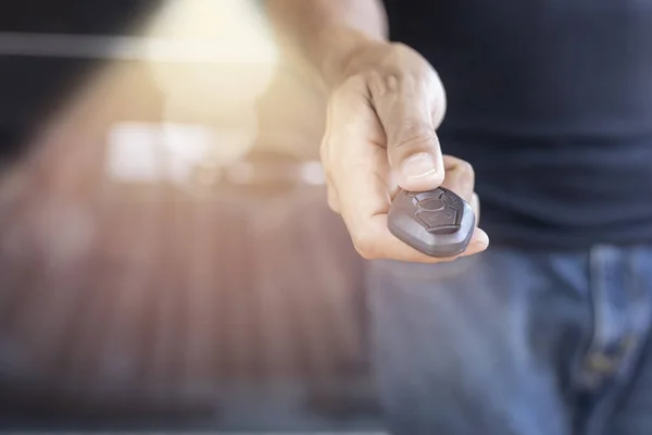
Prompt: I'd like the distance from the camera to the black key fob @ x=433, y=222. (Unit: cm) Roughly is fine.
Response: ~54cm

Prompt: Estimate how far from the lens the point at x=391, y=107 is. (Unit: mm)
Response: ~601mm

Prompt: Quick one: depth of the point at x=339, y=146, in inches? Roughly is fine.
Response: ~24in

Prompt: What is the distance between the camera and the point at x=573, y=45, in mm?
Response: ~769mm

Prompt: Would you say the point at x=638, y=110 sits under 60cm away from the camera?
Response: No

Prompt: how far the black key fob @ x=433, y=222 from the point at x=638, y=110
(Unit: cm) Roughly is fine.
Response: ~28cm

